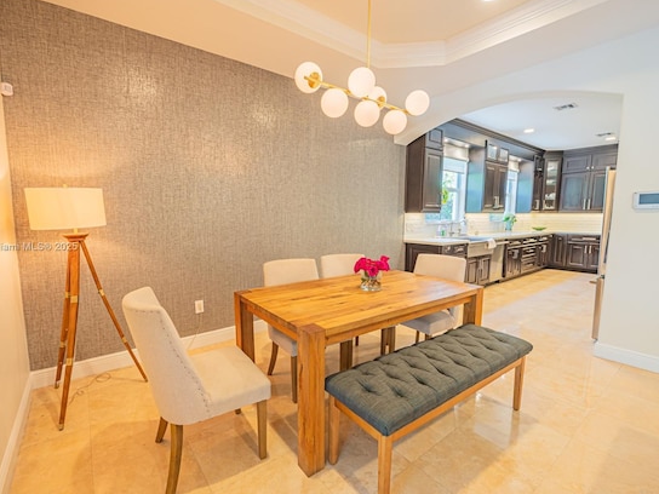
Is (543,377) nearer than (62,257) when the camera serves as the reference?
No

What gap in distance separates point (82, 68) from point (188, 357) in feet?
7.38

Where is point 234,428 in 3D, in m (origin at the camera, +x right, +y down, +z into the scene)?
(-0.58, 1.10, 1.89)

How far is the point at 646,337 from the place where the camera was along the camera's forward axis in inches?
108

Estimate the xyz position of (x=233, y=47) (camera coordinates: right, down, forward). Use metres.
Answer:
(-0.83, -1.68, 2.64)

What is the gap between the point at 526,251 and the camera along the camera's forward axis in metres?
6.35

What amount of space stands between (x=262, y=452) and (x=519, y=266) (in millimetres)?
6031

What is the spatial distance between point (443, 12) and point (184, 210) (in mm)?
2655

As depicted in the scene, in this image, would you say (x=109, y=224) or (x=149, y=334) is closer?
(x=149, y=334)

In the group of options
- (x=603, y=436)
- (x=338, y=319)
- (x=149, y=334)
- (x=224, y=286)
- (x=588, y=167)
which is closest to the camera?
(x=149, y=334)

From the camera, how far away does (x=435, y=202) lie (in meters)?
4.83

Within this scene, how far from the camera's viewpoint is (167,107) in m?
2.52

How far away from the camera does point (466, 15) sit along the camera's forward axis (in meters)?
2.62

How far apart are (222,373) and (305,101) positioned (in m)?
2.88

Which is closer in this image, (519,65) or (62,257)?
(62,257)

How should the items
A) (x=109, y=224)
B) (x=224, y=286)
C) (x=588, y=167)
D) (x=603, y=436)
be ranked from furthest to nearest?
(x=588, y=167) → (x=224, y=286) → (x=109, y=224) → (x=603, y=436)

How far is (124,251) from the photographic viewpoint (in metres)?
2.41

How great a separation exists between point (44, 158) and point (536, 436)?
3577mm

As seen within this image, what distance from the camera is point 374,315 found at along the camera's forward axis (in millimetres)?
1688

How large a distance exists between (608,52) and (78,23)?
4.07m

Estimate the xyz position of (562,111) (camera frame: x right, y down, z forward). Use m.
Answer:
(3.33, -1.94, 4.80)

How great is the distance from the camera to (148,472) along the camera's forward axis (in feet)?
5.01

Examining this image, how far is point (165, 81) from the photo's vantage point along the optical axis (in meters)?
2.50
